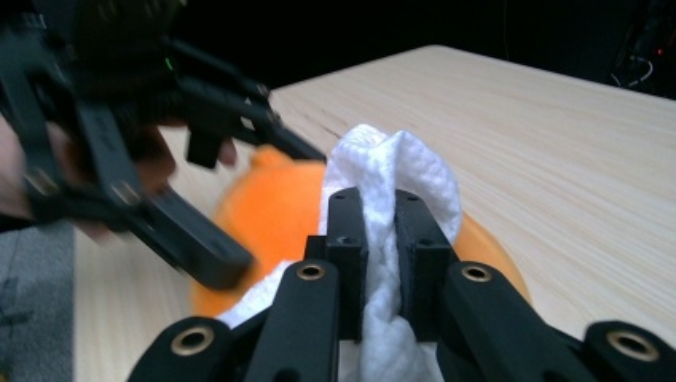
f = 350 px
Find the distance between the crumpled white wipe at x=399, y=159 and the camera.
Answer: 108mm.
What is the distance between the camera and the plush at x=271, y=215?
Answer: 128mm.
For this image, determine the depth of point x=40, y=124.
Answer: 120mm.
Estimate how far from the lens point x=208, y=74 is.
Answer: 183mm.
